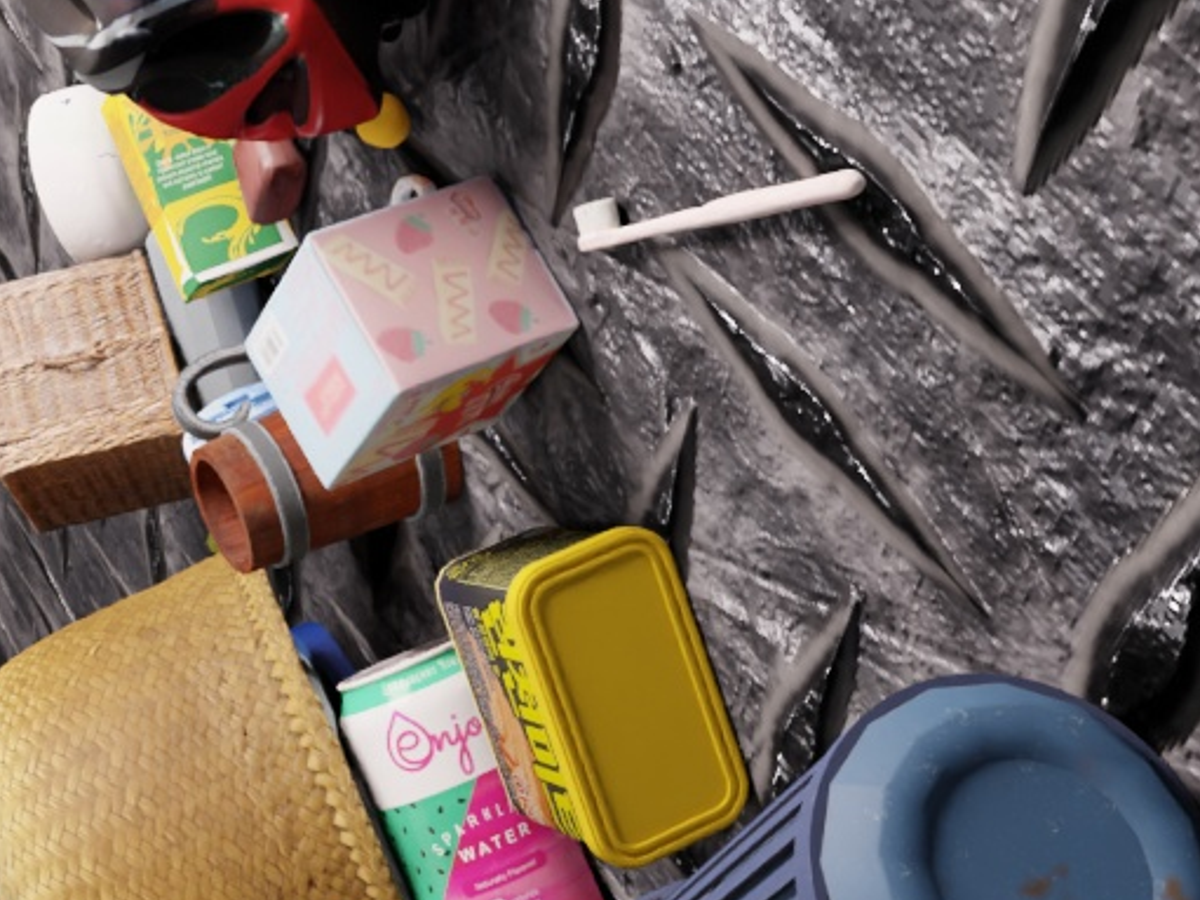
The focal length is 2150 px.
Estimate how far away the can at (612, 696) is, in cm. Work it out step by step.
Opposite edges: (539, 530), (660, 860)
Real size ≈ 14.9 cm
Size in pixels = √((660 - 539)² + (860 - 530)²) = 351 px
Distance = focal length × real size / size in pixels = 2150 × 14.9 / 351 = 91.3 cm
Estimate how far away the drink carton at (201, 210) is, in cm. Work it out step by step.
Opposite edges: (118, 95), (216, 292)
Real size ≈ 11.6 cm
Size in pixels = √((216 - 118)² + (292 - 95)²) = 220 px
Distance = focal length × real size / size in pixels = 2150 × 11.6 / 220 = 113.4 cm
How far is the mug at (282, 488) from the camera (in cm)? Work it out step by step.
Opposite edges: (186, 457), (461, 457)
Real size ≈ 13.4 cm
Size in pixels = 461 - 186 = 275 px
Distance = focal length × real size / size in pixels = 2150 × 13.4 / 275 = 104.8 cm
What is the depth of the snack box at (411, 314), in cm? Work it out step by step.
Opposite edges: (268, 396), (539, 251)
Real size ≈ 12.8 cm
Size in pixels = √((539 - 268)² + (396 - 251)²) = 307 px
Distance = focal length × real size / size in pixels = 2150 × 12.8 / 307 = 89.6 cm
